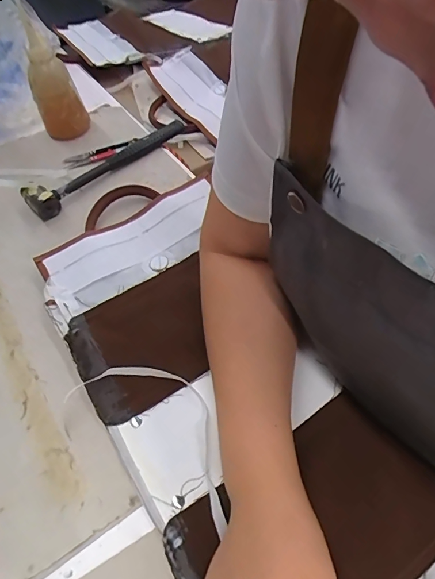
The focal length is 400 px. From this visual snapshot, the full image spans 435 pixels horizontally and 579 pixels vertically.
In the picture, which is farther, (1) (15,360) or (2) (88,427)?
(1) (15,360)

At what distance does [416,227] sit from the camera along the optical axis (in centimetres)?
20.7

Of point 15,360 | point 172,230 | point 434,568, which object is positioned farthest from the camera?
point 172,230

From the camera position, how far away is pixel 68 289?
422 millimetres

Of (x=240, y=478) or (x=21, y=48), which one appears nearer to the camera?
(x=240, y=478)

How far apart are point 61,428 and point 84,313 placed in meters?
0.113

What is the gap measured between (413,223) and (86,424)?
301 mm

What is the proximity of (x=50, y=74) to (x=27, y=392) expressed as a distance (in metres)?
0.417

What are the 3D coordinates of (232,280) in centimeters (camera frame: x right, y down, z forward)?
(1.3, -0.8, 34.4)

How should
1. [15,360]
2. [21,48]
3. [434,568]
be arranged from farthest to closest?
[21,48] → [15,360] → [434,568]

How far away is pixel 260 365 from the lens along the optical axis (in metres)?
0.308

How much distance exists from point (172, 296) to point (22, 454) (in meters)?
0.192

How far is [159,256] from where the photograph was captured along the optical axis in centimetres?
45.0

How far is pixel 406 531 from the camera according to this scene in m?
0.283

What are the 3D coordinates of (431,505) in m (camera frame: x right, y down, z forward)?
(0.155, 0.157, 0.289)

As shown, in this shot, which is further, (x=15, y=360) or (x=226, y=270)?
(x=15, y=360)

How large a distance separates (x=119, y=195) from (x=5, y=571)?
39.1 cm

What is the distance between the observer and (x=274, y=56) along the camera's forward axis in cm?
21.9

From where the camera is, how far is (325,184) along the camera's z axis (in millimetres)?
230

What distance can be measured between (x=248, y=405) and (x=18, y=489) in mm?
202

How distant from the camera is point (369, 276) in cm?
20.3

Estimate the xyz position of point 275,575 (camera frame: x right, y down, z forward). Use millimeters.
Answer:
(33, 161, 224)

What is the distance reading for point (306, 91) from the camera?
0.216 metres
